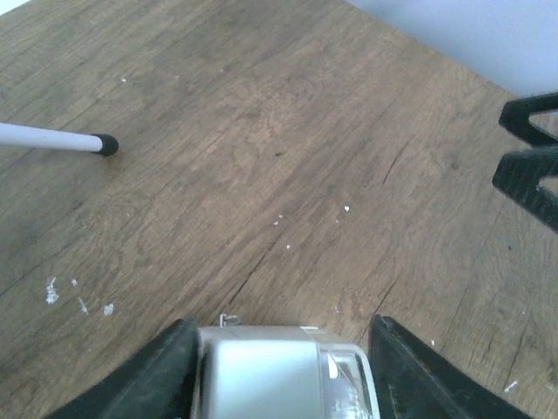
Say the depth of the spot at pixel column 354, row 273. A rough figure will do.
About 12 inches.
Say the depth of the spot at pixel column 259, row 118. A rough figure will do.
About 14 inches.
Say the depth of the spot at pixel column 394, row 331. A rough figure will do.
About 3 inches.
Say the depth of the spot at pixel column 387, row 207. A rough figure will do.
About 13 inches.
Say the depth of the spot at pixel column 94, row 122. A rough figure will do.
About 13 inches.
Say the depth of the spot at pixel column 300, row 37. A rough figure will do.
About 17 inches.
